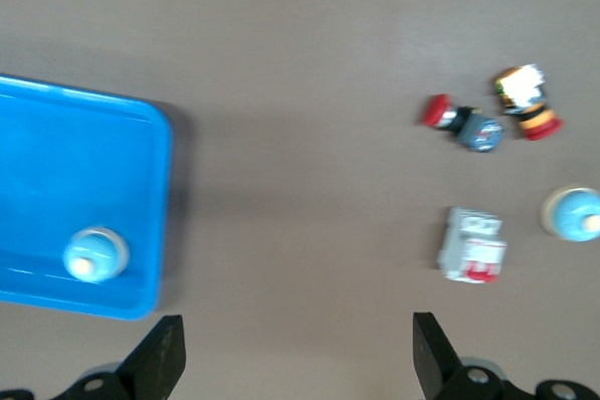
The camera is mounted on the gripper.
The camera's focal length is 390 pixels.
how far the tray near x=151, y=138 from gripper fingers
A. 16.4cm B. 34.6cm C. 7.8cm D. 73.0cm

B

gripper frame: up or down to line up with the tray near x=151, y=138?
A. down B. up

B

